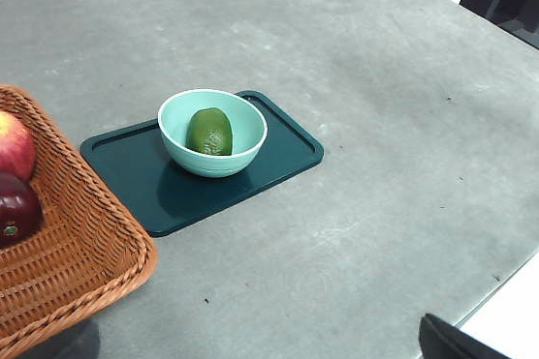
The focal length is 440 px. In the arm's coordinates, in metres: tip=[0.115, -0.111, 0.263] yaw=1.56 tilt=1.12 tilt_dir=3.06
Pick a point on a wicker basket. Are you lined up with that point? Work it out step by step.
Wicker basket: pixel (22, 292)
Spot straight below the gripper: below the picture
Offset right in the picture ≈ -0.172 m
Offset up in the picture ≈ 0.150 m
Picture right, in the arm's axes = (cos(yaw), sin(yaw)) = (cos(1.56), sin(1.56)) = (0.011, 1.000)
Picture up, in the arm's axes = (-sin(yaw), cos(yaw)) = (-1.000, 0.011)
Move = offset right × picture right + offset up × picture up = -0.172 × (0.011, 1.000) + 0.150 × (-1.000, 0.011) = (-0.152, -0.170) m
Target = tip + move = (0.115, -0.111) + (-0.152, -0.170) = (-0.037, -0.281) m
Distance to move = √((-0.152)² + (-0.170)²) = 0.228 m
Lined up (within 0.02 m)? 0.228 ≥ 0.02, so no
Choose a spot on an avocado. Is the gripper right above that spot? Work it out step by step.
Avocado: pixel (209, 131)
Spot straight below the gripper: below the picture
Offset right in the picture ≈ -0.033 m
Offset up in the picture ≈ 0.349 m
Picture right, in the arm's axes = (cos(yaw), sin(yaw)) = (cos(1.56), sin(1.56)) = (0.011, 1.000)
Picture up, in the arm's axes = (-sin(yaw), cos(yaw)) = (-1.000, 0.011)
Move = offset right × picture right + offset up × picture up = -0.033 × (0.011, 1.000) + 0.349 × (-1.000, 0.011) = (-0.349, -0.029) m
Target = tip + move = (0.115, -0.111) + (-0.349, -0.029) = (-0.234, -0.140) m
Distance to move = √((-0.349)² + (-0.029)²) = 0.350 m
Lined up (within 0.02 m)? 0.350 ≥ 0.02, so no
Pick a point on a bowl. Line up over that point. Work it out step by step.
Bowl: pixel (248, 123)
Spot straight below the gripper: below the picture
Offset right in the picture ≈ 0.010 m
Offset up in the picture ≈ 0.378 m
Picture right, in the arm's axes = (cos(yaw), sin(yaw)) = (cos(1.56), sin(1.56)) = (0.011, 1.000)
Picture up, in the arm's axes = (-sin(yaw), cos(yaw)) = (-1.000, 0.011)
Move = offset right × picture right + offset up × picture up = 0.010 × (0.011, 1.000) + 0.378 × (-1.000, 0.011) = (-0.378, 0.014) m
Target = tip + move = (0.115, -0.111) + (-0.378, 0.014) = (-0.263, -0.097) m
Distance to move = √((-0.378)² + 0.014²) = 0.378 m
Lined up before moving (within 0.02 m)? 0.378 ≥ 0.02, so no
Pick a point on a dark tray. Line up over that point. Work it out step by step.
Dark tray: pixel (167, 197)
Spot straight below the gripper: below the picture
Offset right in the picture ≈ -0.071 m
Offset up in the picture ≈ 0.282 m
Picture right, in the arm's axes = (cos(yaw), sin(yaw)) = (cos(1.56), sin(1.56)) = (0.011, 1.000)
Picture up, in the arm's axes = (-sin(yaw), cos(yaw)) = (-1.000, 0.011)
Move = offset right × picture right + offset up × picture up = -0.071 × (0.011, 1.000) + 0.282 × (-1.000, 0.011) = (-0.283, -0.068) m
Target = tip + move = (0.115, -0.111) + (-0.283, -0.068) = (-0.168, -0.179) m
Distance to move = √((-0.283)² + (-0.068)²) = 0.291 m
Lined up before moving (within 0.02 m)? 0.291 ≥ 0.02, so no
